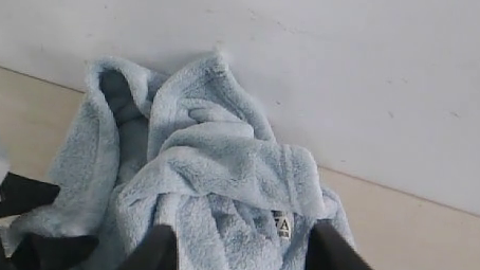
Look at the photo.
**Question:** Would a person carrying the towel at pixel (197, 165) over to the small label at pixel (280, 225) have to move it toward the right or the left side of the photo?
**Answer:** Right

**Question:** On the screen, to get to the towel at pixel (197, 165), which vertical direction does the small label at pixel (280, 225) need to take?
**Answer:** Up

